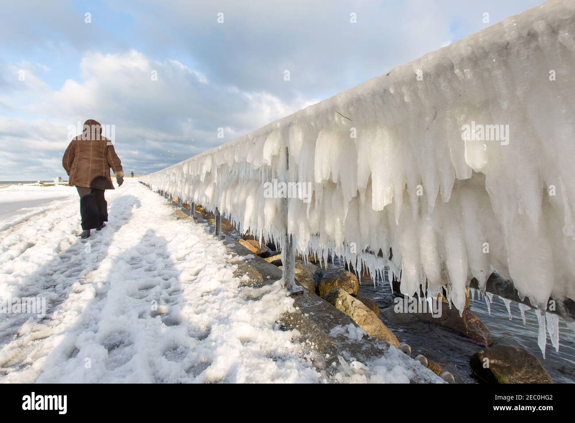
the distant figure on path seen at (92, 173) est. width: 0.74 meters
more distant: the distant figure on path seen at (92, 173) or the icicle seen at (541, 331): the distant figure on path
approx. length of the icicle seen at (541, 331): 0.23 meters
